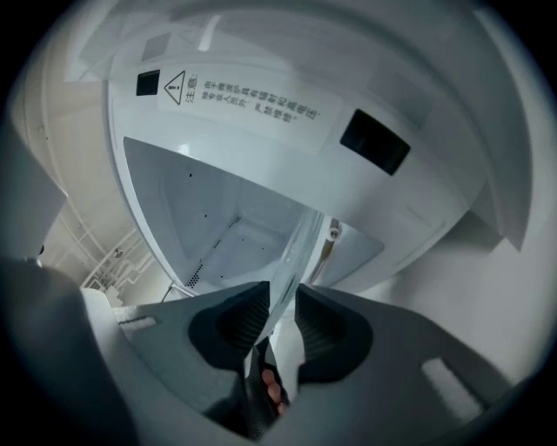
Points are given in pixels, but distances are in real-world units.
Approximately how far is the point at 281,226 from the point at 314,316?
0.331m

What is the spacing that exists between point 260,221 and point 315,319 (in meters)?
0.338

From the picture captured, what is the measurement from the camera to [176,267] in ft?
0.564

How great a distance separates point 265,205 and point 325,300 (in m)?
0.332

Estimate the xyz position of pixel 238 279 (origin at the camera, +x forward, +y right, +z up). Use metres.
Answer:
(0.294, -0.108, -0.144)

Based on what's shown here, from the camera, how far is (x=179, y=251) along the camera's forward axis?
0.172 metres

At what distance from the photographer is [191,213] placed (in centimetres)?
18.3

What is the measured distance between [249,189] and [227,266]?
8.52 inches

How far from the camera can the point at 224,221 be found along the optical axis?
348 mm

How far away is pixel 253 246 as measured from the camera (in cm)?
35.9

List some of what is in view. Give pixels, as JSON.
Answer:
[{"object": "white label", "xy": [240, 97]}, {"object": "warning triangle", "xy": [175, 84]}]

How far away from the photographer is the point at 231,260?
313mm

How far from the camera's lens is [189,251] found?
0.196m

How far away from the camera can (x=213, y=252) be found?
0.303 meters

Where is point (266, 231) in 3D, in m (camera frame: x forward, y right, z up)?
(0.391, -0.047, -0.034)
